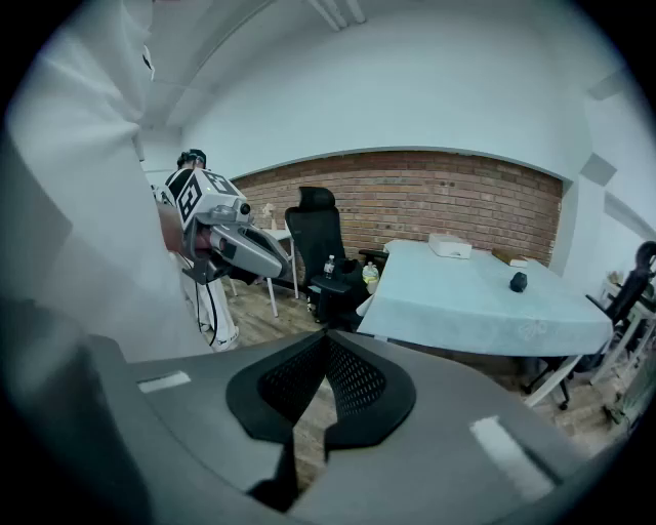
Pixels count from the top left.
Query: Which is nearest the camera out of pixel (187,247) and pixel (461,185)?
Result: pixel (187,247)
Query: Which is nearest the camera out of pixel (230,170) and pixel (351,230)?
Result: pixel (351,230)
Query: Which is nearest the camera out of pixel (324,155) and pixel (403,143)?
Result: pixel (403,143)
